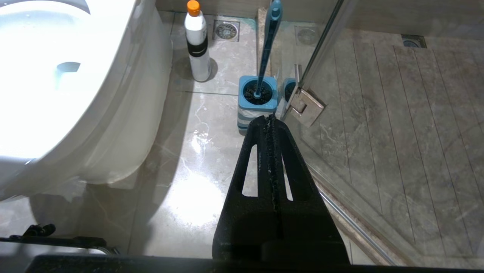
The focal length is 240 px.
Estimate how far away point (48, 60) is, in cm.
55.3
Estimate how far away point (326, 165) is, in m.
0.65
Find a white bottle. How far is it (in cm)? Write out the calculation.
Pixel: (197, 41)
Edges: (186, 42), (207, 39)
Size in the image = sqrt((207 - 186)**2 + (42 - 39)**2) = 21 px
True size ~ 5.9 cm
Depth = focal length * true size / size in the image = 240 * 5.9 / 21 = 67.4 cm
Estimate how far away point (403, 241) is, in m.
0.64
